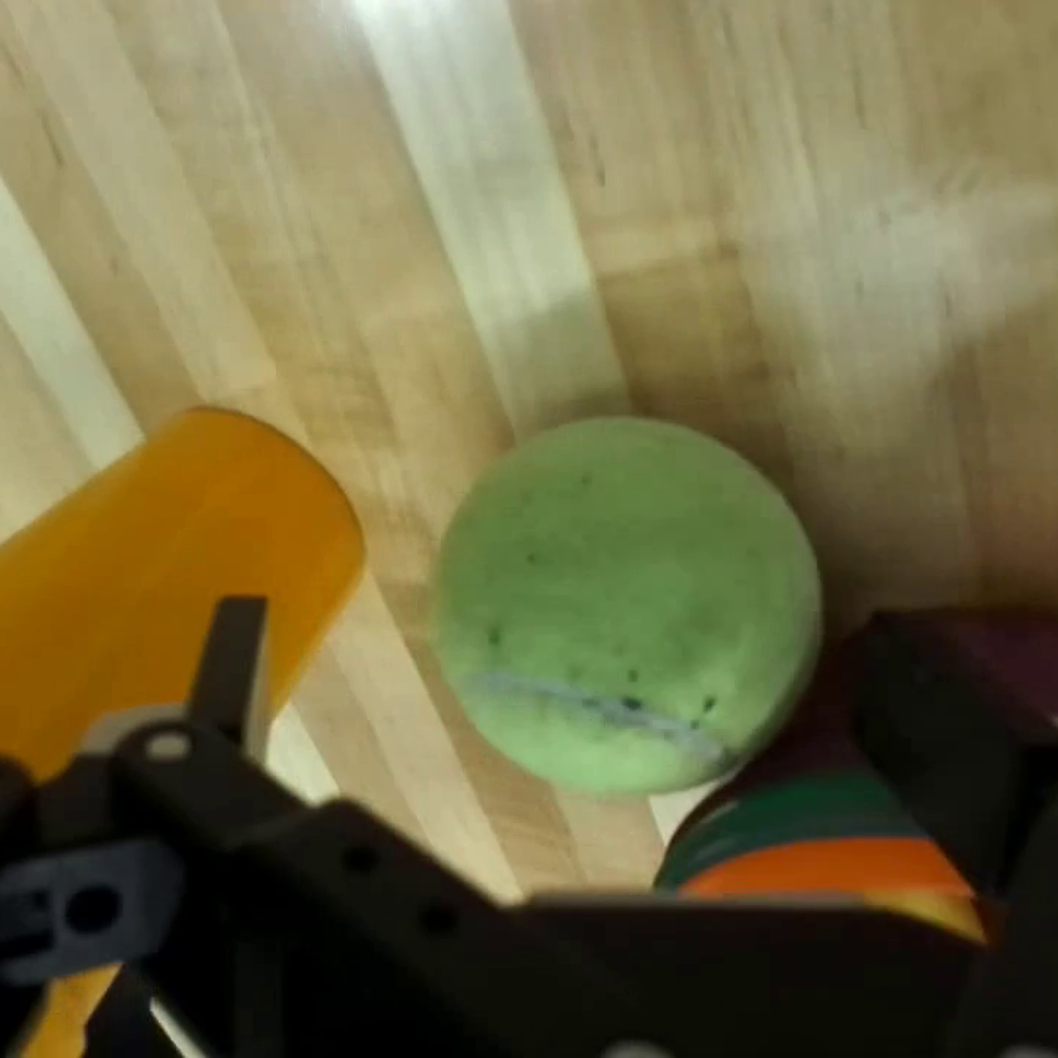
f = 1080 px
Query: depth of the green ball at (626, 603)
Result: roughly 6.1 inches
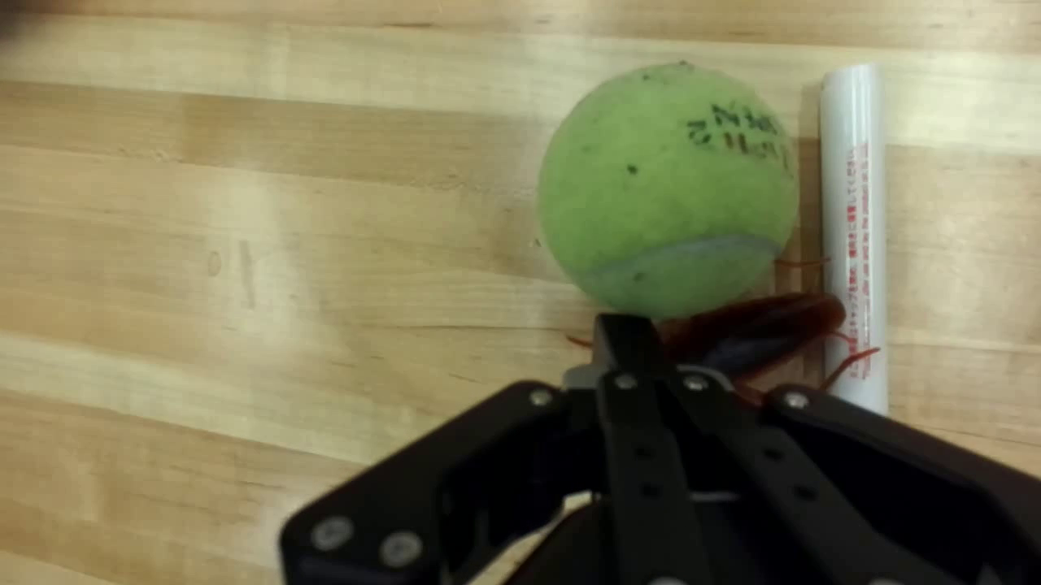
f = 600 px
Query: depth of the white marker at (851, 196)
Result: roughly 6.3 inches
